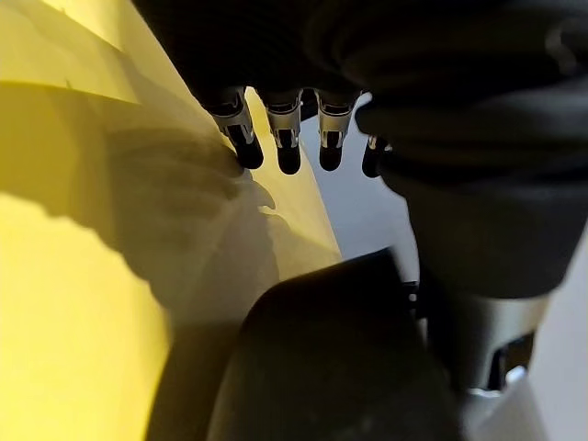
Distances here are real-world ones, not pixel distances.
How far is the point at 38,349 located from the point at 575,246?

8.9 centimetres

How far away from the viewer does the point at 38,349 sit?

4.8 centimetres

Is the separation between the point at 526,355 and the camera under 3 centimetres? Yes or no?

No

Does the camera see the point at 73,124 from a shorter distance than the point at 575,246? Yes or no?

No

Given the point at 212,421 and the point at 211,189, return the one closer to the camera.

The point at 212,421

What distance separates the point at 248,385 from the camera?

7.0 centimetres

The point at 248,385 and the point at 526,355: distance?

6.0 centimetres

